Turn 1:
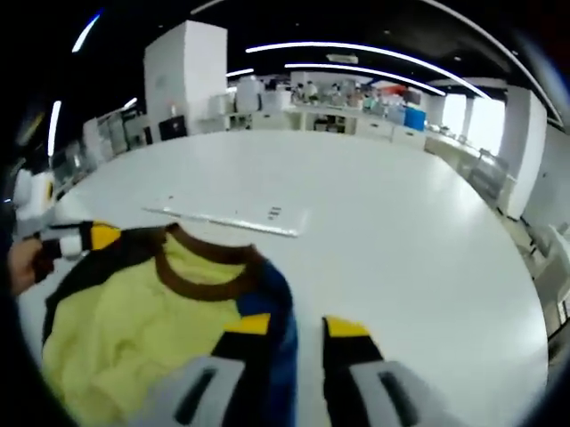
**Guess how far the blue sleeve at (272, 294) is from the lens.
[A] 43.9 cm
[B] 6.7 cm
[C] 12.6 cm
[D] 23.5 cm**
[C] 12.6 cm

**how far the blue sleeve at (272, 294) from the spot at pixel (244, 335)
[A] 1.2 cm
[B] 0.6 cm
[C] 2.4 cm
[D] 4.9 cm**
[D] 4.9 cm

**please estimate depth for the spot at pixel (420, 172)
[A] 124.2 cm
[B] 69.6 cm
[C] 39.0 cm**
[C] 39.0 cm

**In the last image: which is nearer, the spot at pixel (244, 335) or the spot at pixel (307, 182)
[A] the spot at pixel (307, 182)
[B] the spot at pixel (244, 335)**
[B] the spot at pixel (244, 335)

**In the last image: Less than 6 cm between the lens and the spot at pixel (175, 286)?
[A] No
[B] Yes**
[A] No

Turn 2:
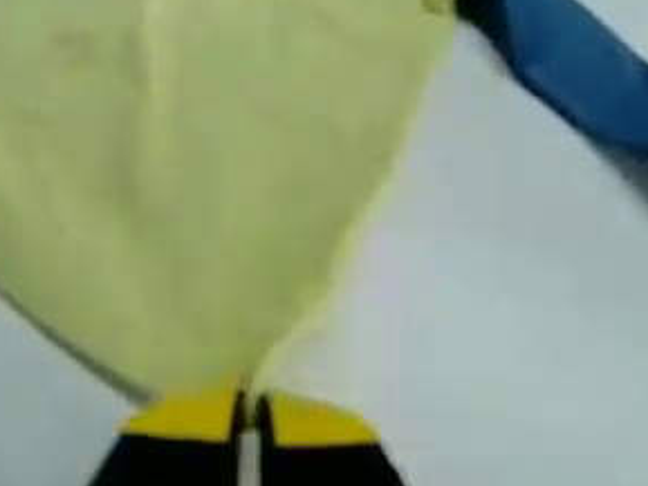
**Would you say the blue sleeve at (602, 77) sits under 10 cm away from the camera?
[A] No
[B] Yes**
[A] No

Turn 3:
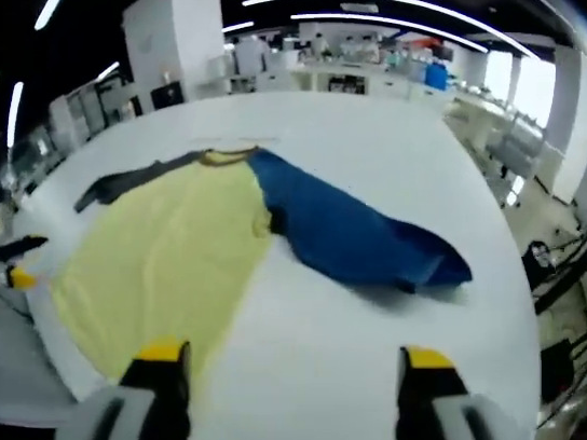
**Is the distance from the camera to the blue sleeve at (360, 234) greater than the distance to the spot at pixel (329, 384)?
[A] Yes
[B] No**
[A] Yes

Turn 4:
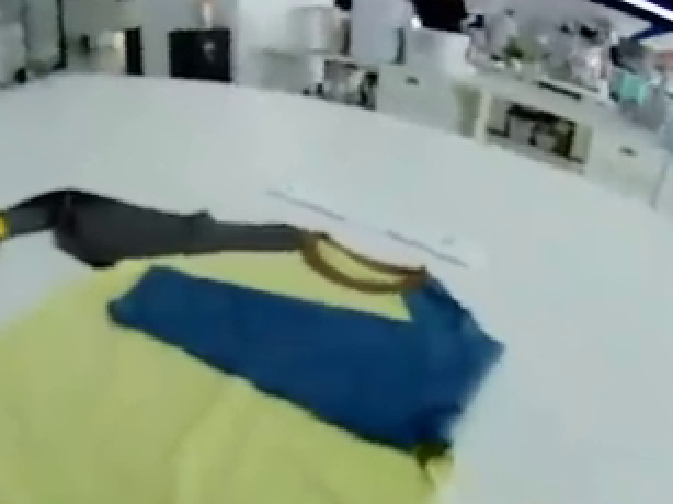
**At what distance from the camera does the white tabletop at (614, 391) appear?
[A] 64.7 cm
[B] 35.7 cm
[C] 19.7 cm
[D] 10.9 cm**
[B] 35.7 cm

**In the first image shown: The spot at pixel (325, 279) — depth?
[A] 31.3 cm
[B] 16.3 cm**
[B] 16.3 cm

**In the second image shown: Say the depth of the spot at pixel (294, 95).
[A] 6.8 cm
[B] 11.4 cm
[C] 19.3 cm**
[C] 19.3 cm

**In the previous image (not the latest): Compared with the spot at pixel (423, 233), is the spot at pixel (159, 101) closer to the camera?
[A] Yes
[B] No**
[B] No

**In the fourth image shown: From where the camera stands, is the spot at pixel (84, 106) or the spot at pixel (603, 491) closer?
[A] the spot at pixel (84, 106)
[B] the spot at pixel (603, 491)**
[B] the spot at pixel (603, 491)

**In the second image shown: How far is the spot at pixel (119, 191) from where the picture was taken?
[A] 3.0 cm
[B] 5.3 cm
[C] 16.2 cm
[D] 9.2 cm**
[C] 16.2 cm

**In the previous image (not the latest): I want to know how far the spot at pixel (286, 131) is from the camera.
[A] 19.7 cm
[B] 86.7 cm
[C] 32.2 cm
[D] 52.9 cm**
[D] 52.9 cm

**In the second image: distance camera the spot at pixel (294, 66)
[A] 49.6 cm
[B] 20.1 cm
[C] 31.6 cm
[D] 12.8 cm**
[B] 20.1 cm

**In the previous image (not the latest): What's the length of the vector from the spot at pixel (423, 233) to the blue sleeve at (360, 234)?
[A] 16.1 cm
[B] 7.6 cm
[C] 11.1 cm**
[B] 7.6 cm

